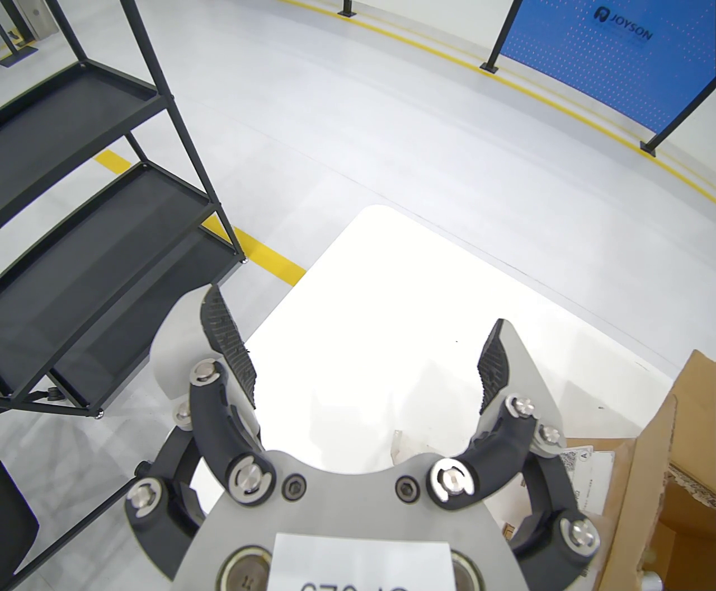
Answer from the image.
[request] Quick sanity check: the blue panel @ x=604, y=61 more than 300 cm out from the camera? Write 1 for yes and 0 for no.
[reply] 0
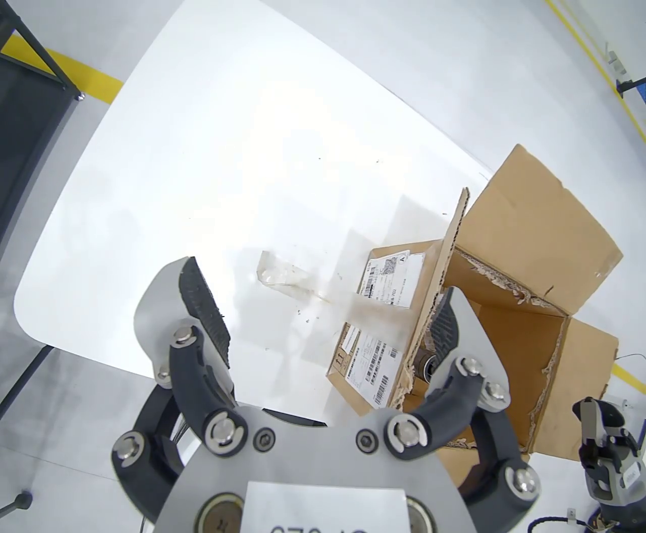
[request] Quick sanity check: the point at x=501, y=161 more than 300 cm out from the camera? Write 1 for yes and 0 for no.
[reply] 0
